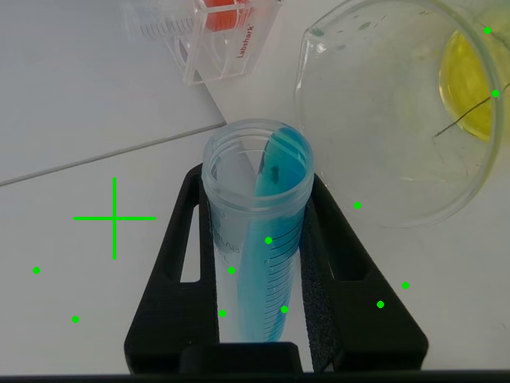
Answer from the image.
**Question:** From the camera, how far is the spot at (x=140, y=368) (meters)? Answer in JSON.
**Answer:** {"estimate_m": 0.064}

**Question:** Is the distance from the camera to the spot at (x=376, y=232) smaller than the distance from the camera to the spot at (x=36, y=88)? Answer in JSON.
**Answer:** {"estimate": true}

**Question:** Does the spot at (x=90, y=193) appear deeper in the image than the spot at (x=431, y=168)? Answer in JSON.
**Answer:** {"estimate": true}

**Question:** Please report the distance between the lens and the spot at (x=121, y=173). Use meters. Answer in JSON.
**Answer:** {"estimate_m": 0.365}

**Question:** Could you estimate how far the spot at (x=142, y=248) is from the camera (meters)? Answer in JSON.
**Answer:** {"estimate_m": 0.344}

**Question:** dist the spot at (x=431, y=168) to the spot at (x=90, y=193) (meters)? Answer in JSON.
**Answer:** {"estimate_m": 0.308}

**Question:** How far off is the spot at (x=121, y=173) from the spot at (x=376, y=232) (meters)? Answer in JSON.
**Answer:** {"estimate_m": 0.263}

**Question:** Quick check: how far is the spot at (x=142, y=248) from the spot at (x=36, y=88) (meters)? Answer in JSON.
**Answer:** {"estimate_m": 0.220}

